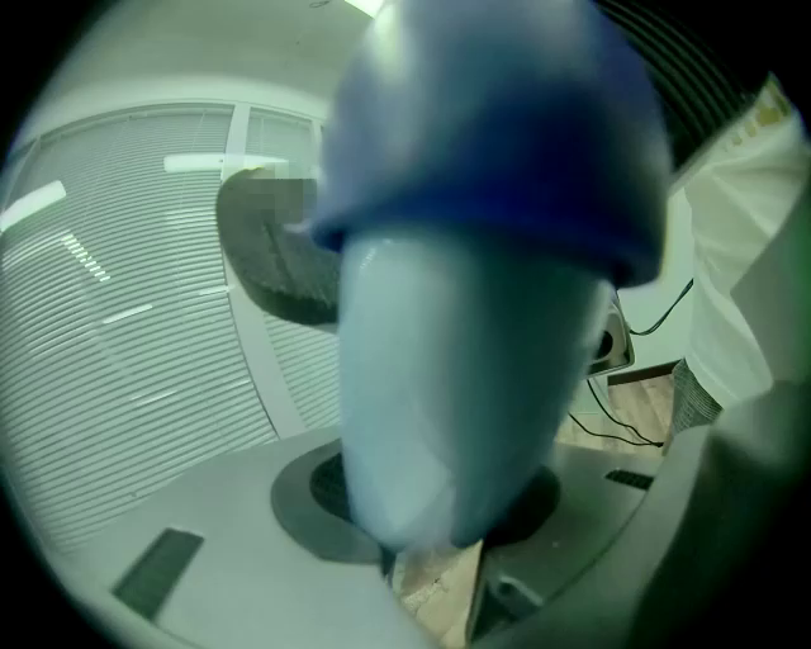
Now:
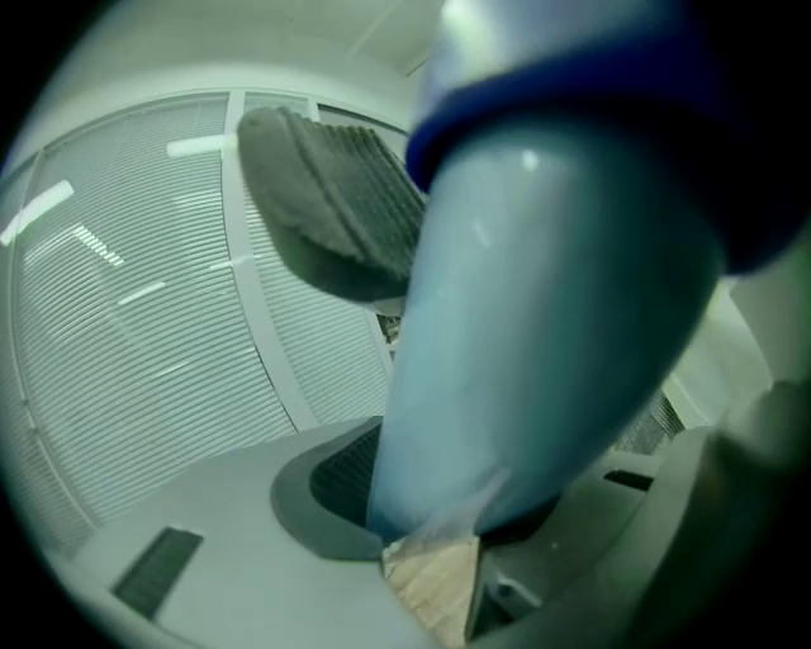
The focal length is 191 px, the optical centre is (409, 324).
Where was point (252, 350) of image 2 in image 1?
[248, 384]
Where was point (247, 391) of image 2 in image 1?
[244, 438]
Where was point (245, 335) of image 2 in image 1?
[241, 369]
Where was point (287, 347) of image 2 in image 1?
[291, 384]
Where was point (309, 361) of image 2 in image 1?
[318, 400]
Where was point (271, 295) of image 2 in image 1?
[273, 323]
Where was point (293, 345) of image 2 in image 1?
[298, 381]
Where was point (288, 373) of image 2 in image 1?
[293, 415]
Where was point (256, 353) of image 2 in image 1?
[255, 391]
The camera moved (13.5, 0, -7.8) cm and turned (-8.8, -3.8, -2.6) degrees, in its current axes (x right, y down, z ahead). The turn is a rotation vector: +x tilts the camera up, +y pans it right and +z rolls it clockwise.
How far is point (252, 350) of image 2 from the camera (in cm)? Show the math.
Same point in image 1: (248, 384)
Lens distortion: too large to triangulate
Depth ≈ 62.8 cm
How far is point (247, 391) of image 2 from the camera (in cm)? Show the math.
Same point in image 1: (244, 438)
Lens distortion: too large to triangulate
Depth ≈ 59.8 cm
